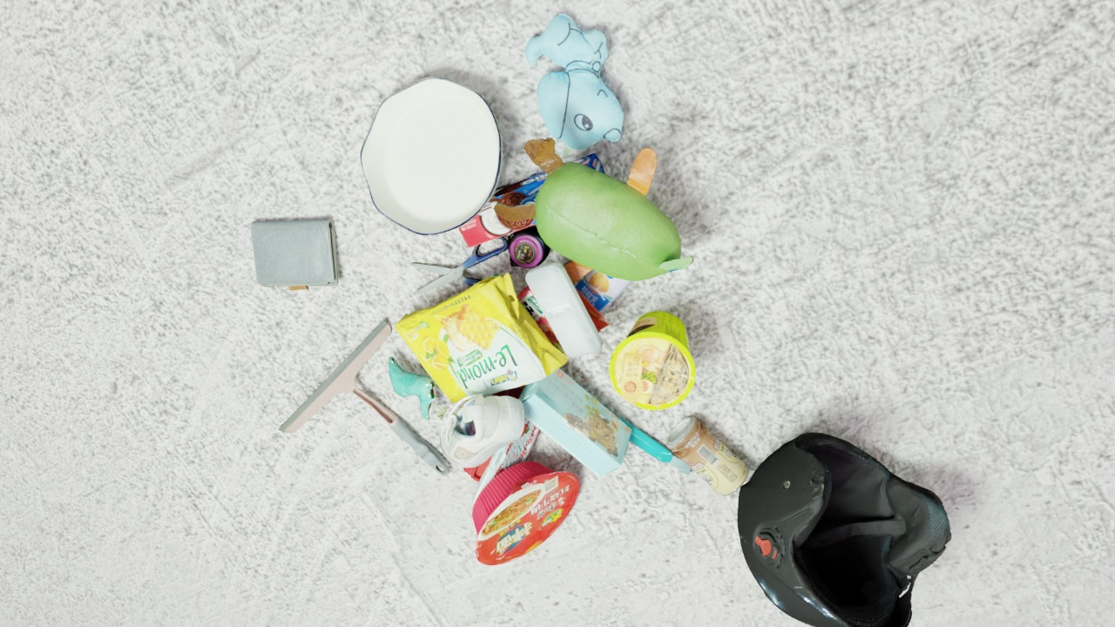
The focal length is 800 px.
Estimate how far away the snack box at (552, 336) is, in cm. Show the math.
Opposite edges: (517, 295), (607, 326)
Real span ≈ 13.1 cm
Apparent span = √((607 − 517)² + (326 − 295)²) = 95 px
Depth = focal length × real span ÷ apparent span = 800 × 13.1 ÷ 95 = 110.3 cm
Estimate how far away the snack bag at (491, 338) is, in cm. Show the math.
Opposite edges: (394, 327), (567, 360)
Real span ≈ 24.8 cm
Apparent span = √((567 − 394)² + (360 − 327)²) = 176 px
Depth = focal length × real span ÷ apparent span = 800 × 24.8 ÷ 176 = 112.7 cm
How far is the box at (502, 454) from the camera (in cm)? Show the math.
Opposite edges: (477, 486), (540, 431)
Real span ≈ 12.7 cm
Apparent span = √((540 − 477)² + (486 − 431)²) = 84 px
Depth = focal length × real span ÷ apparent span = 800 × 12.7 ÷ 84 = 121.0 cm
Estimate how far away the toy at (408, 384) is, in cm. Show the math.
Opposite edges: (389, 357), (428, 419)
Real span ≈ 11.1 cm
Apparent span = √((428 − 389)² + (419 − 357)²) = 73 px
Depth = focal length × real span ÷ apparent span = 800 × 11.1 ÷ 73 = 121.6 cm
